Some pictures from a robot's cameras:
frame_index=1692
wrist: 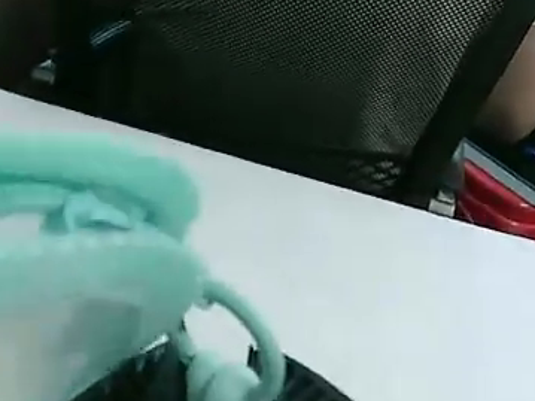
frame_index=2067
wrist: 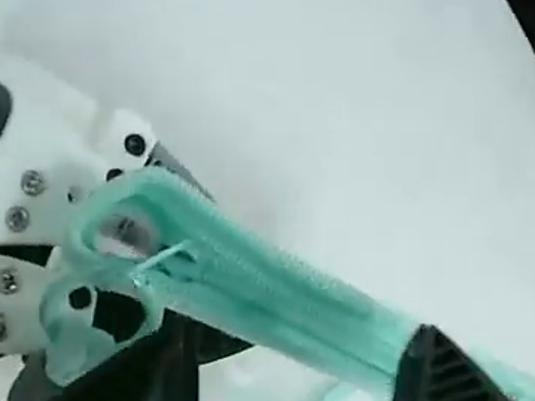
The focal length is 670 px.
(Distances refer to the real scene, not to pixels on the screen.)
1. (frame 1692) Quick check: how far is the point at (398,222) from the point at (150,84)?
The distance is about 0.360 m.
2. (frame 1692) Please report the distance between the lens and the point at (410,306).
That's 0.407 m.
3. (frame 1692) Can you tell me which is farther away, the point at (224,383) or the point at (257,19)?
Probably the point at (257,19).
